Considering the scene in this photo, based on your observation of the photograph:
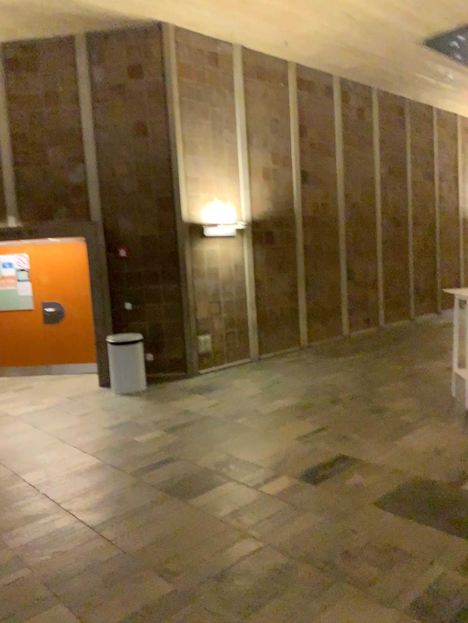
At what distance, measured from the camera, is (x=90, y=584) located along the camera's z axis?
2682 millimetres

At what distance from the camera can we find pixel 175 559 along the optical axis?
284 cm

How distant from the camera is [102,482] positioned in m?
3.85

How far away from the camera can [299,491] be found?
139 inches

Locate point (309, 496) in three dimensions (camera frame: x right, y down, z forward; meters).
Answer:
(0.51, 1.28, 3.45)

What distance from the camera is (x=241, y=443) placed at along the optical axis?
4.50m

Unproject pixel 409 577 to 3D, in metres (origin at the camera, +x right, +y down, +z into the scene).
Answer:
(0.87, 1.35, 2.56)

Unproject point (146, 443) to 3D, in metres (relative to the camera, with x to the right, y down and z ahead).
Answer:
(-0.77, 1.22, 4.57)

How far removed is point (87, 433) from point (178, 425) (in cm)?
84

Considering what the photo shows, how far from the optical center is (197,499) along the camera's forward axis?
11.5 feet

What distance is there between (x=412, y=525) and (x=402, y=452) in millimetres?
1072

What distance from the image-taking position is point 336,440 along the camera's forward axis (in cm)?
443

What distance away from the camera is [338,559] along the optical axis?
273 centimetres

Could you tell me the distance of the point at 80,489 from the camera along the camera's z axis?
3.75 metres

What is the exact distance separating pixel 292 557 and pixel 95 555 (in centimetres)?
111
